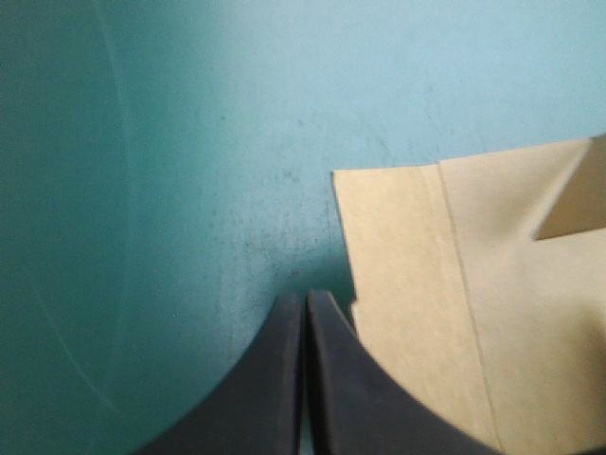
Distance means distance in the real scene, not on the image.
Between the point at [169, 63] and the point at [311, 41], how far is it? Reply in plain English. Between the point at [311, 41] and the point at [169, 63], the distance is 4.9 inches.
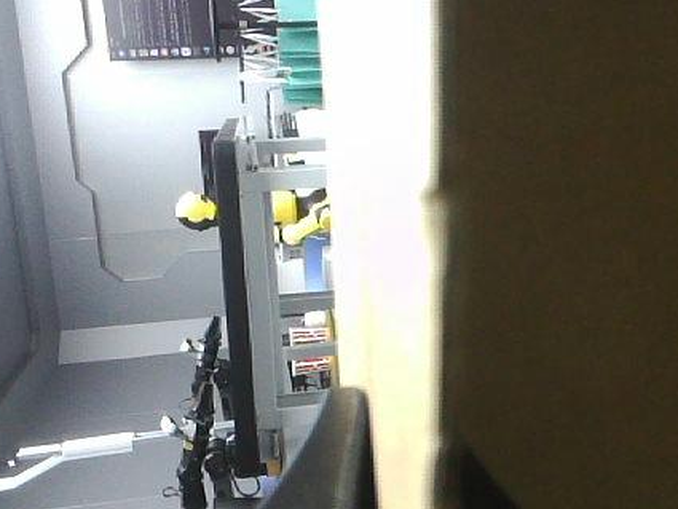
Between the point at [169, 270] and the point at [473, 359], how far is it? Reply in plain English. Between the point at [473, 359] and the point at [169, 270], the distance is 191.6 inches.
